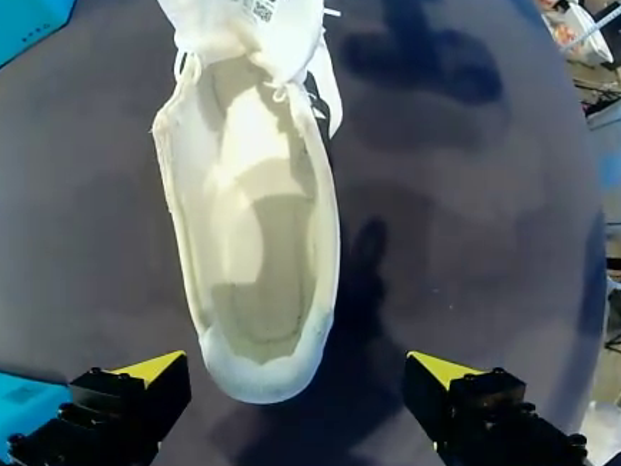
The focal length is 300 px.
Determine whether the point at 339,330 or the point at 266,6 is closer to the camera. point at 266,6
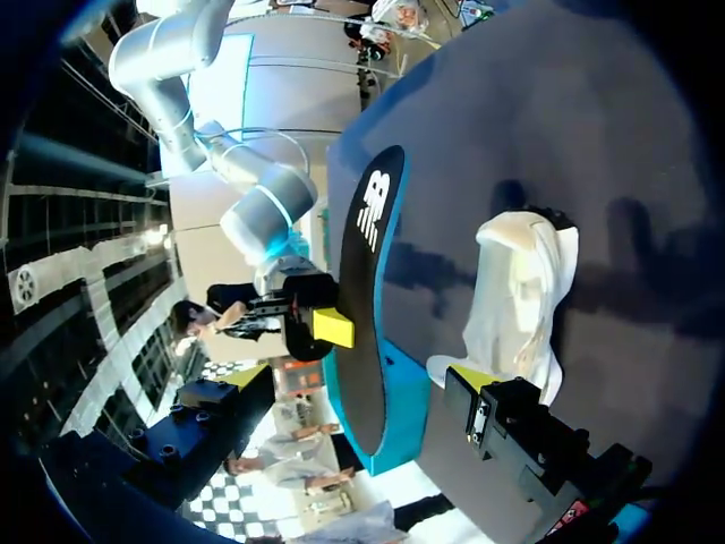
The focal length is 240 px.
Determine whether the point at 263,184 or the shoe @ 515,297 is closer to the camera. shoe @ 515,297
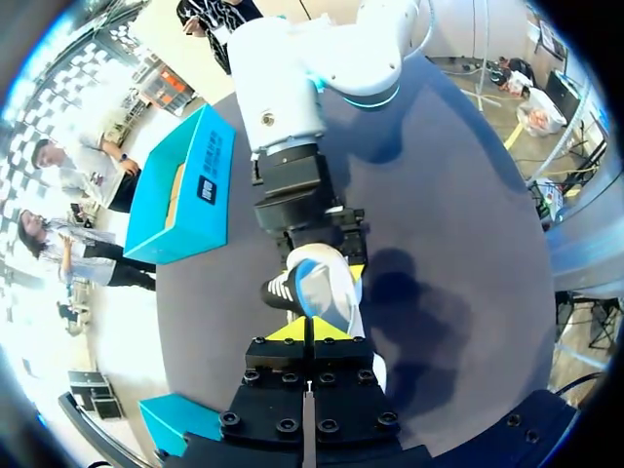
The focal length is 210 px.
Determine whether the shoe @ 326,283 or the point at 369,230 is closer to the camera. shoe @ 326,283
